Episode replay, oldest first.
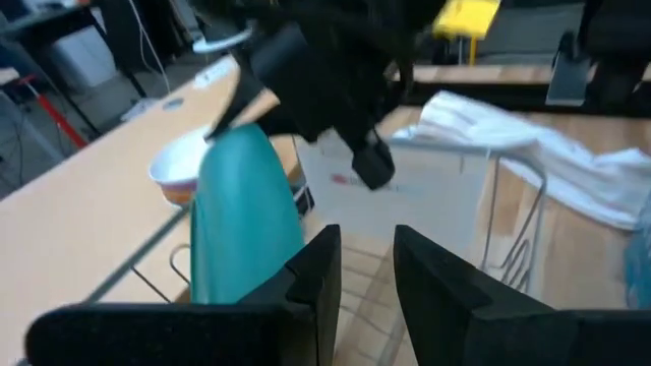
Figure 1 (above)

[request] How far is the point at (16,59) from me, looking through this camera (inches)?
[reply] Approximately 97.1 inches.
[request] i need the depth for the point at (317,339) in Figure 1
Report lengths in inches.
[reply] Its depth is about 2.5 inches.
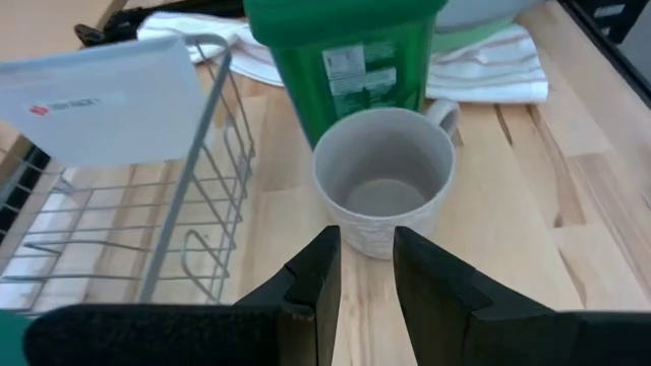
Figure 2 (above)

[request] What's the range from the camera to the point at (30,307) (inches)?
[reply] Approximately 12.7 inches.
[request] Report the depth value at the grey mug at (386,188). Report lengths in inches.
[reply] Looks like 12.8 inches.
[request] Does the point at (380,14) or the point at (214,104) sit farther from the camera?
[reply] The point at (214,104) is deeper.
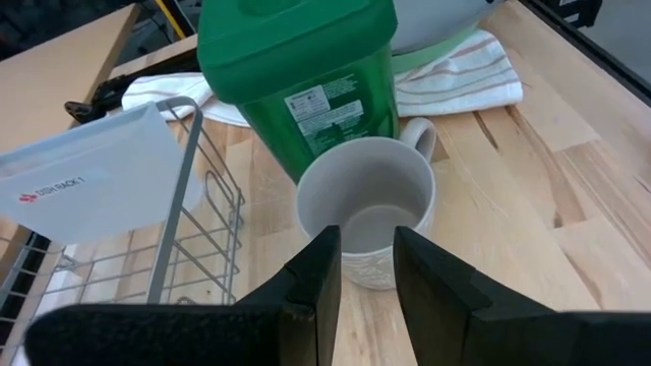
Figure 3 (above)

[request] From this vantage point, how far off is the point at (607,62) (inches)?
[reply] It's about 13.9 inches away.
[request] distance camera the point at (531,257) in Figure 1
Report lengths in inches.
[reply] About 14.3 inches.
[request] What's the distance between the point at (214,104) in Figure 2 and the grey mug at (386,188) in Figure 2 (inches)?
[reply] It comes to 6.9 inches.
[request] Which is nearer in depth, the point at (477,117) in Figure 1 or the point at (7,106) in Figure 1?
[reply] The point at (477,117) in Figure 1 is nearer.
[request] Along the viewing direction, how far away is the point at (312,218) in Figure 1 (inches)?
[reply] Somewhere near 19.2 inches.
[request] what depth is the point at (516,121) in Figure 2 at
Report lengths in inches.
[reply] Somewhere near 13.8 inches.
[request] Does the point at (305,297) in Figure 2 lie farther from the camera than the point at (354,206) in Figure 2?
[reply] no
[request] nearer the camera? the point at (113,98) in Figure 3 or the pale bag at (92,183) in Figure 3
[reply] It looks like the pale bag at (92,183) in Figure 3 is nearer.
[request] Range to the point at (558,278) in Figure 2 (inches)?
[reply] About 10.2 inches.
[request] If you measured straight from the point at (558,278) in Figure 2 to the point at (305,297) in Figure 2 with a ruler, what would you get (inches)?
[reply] ~10.9 inches
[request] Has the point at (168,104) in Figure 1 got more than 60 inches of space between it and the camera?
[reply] no
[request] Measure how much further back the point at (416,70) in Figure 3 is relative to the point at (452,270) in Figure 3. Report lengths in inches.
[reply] Around 13.5 inches, I think.
